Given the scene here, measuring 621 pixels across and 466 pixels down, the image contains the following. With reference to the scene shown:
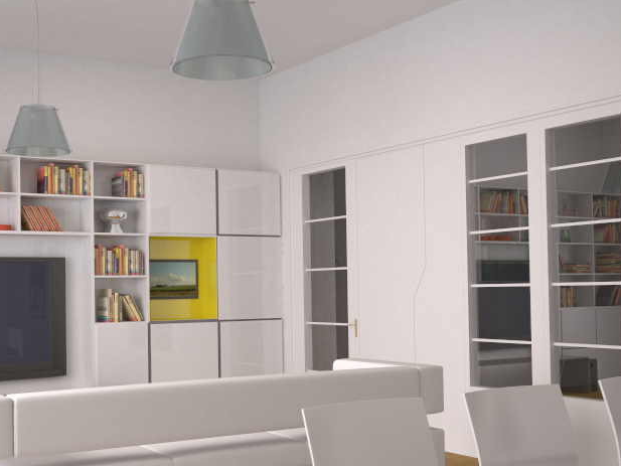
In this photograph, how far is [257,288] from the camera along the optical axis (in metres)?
8.83

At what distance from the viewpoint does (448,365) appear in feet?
23.2

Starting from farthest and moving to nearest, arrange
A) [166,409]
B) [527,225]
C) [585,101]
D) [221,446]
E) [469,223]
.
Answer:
[469,223] → [527,225] → [585,101] → [221,446] → [166,409]

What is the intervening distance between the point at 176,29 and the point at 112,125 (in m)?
1.38

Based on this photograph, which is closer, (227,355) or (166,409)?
(166,409)

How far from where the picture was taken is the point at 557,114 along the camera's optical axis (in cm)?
628

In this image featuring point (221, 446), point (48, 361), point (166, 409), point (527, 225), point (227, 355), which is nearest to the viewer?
point (166, 409)

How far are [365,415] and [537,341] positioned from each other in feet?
12.5

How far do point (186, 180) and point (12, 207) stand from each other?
1662mm

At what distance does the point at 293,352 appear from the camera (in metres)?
8.79

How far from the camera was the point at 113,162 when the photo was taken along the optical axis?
804 cm

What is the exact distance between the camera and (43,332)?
7760 millimetres

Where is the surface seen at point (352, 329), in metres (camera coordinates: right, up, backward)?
(0.38, -0.87, -8.05)

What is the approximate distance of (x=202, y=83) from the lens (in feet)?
29.7

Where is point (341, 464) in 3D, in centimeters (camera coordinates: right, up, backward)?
(9, -70, -270)

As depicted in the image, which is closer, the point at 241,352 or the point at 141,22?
the point at 141,22

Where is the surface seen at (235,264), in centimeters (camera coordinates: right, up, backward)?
(-74, -31, -870)

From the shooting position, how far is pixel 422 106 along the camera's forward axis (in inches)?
291

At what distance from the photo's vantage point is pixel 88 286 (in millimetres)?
7923

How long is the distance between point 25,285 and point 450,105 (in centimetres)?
392

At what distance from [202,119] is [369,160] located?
6.64 ft

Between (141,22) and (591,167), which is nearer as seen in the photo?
(591,167)

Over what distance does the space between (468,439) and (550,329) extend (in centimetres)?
116
